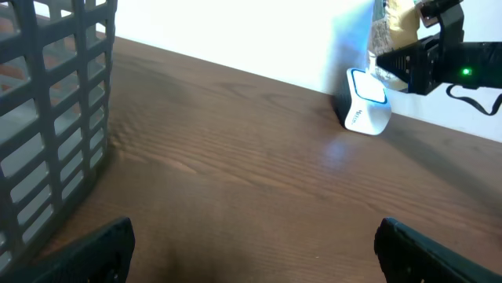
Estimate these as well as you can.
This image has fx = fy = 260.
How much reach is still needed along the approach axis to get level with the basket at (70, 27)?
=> about 0.077 metres
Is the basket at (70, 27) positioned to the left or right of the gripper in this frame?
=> left
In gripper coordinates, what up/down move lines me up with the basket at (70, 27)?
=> up by 0.068 metres
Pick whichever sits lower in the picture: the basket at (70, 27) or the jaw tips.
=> the jaw tips
